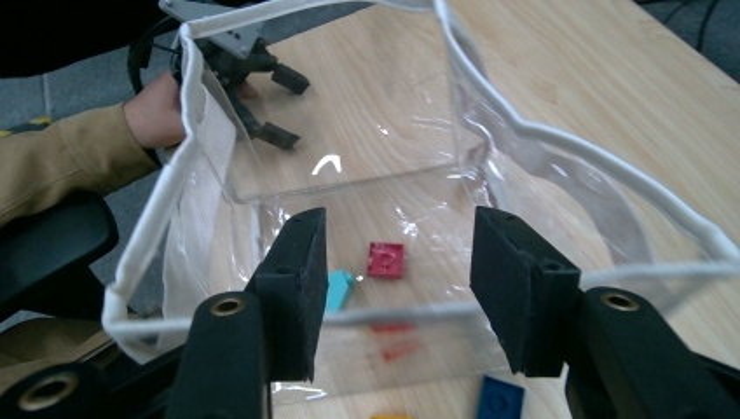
Looking at this photo, what's the depth of pixel (358, 201)?
Answer:
381 millimeters.
Say the depth of pixel (712, 175).
Answer:
364 millimeters.
In terms of depth, which comes first from the camera: pixel (70, 171) or pixel (602, 46)?
Answer:
Pixel (70, 171).
I'd like to know which is nearer the camera: pixel (435, 32) or pixel (527, 344).
Answer:
Pixel (527, 344).
Is pixel (505, 72) in excess of 200 millimeters from the lens? Answer yes or no.
Answer:
Yes.
From pixel (505, 72), how far is pixel (435, 32)?
Answer:
106 millimeters.
